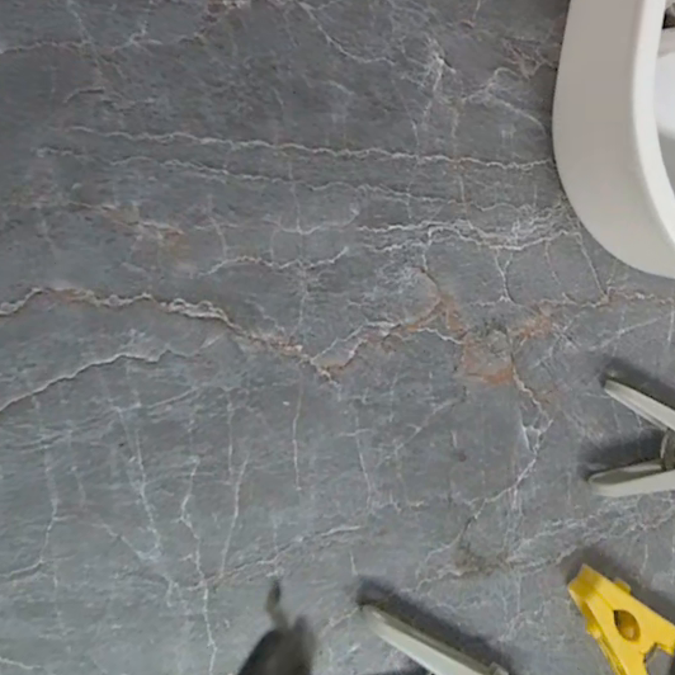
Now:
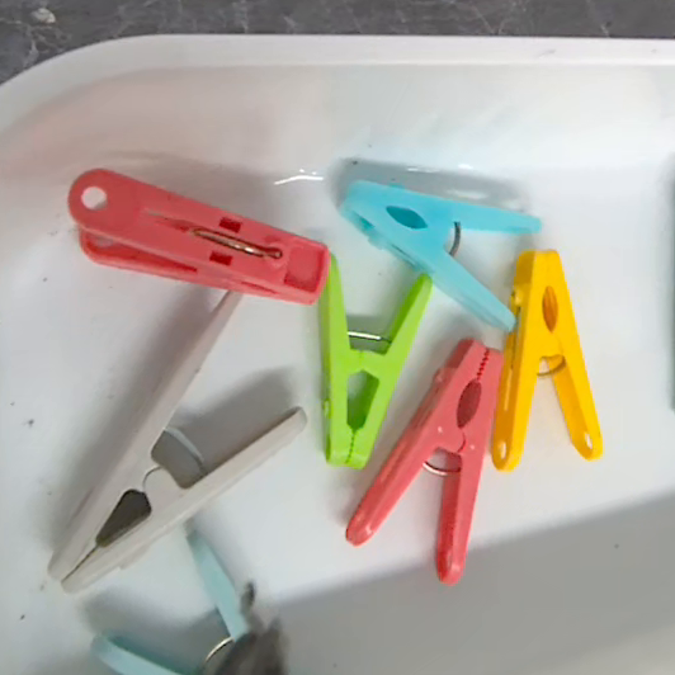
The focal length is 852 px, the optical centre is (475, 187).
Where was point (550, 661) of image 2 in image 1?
out of view
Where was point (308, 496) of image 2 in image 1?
out of view
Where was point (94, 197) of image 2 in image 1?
out of view
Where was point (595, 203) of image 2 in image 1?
out of view
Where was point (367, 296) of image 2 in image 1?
out of view
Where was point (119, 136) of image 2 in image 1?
out of view
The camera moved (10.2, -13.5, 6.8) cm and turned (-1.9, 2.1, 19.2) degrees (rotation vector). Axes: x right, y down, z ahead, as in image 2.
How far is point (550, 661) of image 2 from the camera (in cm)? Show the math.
Match in image 1: out of view, so can't triangulate
Depth by eye ≈ 22.8 cm
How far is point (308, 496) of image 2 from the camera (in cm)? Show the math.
Match in image 1: out of view, so can't triangulate
Depth by eye ≈ 20.9 cm
